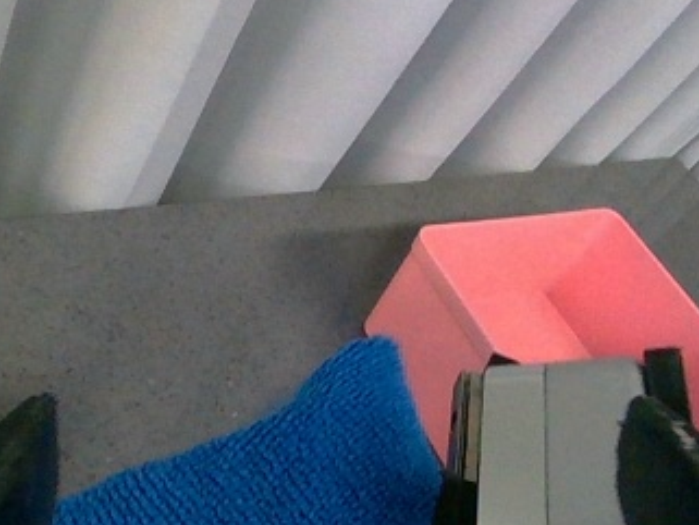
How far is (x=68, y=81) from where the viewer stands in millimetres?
555

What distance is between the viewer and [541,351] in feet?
2.508

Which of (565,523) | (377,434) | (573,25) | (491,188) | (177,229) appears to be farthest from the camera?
(491,188)

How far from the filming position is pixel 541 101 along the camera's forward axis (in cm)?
85.4

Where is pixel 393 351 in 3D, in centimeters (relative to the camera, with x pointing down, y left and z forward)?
(1.9, -0.9, 18.5)

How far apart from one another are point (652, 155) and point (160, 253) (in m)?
0.711

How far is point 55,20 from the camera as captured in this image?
512 mm

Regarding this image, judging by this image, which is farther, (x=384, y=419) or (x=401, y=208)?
(x=401, y=208)

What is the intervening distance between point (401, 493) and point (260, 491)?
0.093 feet

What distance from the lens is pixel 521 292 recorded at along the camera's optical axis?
797 mm

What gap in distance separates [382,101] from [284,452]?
0.583 m

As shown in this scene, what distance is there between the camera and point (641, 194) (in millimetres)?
1069

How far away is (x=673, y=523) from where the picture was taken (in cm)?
9.4

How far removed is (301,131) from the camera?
2.289 feet

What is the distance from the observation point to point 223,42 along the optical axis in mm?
548

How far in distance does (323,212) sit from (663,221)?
18.89 inches

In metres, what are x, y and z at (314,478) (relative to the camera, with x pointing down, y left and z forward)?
(0.043, 0.007, 0.173)

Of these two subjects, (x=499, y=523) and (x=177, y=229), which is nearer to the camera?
(x=499, y=523)

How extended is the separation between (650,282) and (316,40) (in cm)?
34.3

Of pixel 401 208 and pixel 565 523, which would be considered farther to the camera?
pixel 401 208

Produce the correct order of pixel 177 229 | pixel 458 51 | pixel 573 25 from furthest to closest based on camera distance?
pixel 573 25 > pixel 458 51 > pixel 177 229

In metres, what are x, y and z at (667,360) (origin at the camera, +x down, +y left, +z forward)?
(0.020, -0.063, 0.183)

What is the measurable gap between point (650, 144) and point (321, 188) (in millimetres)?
493
